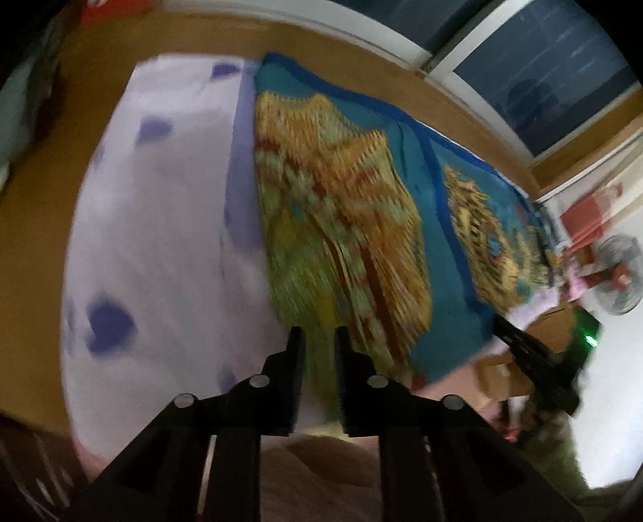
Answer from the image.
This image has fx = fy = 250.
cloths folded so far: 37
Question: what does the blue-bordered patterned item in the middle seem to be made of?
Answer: it seems to be made of woven fabric.

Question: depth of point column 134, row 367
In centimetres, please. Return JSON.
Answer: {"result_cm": 10.8}

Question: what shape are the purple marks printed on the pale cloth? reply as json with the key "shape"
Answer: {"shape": "heart"}

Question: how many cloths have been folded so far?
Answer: 37 cloths

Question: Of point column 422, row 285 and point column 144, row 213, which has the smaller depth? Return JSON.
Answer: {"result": "point column 144, row 213"}

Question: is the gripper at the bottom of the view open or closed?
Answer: slightly open

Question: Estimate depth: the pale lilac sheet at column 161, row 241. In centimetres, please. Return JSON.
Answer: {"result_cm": 14.1}

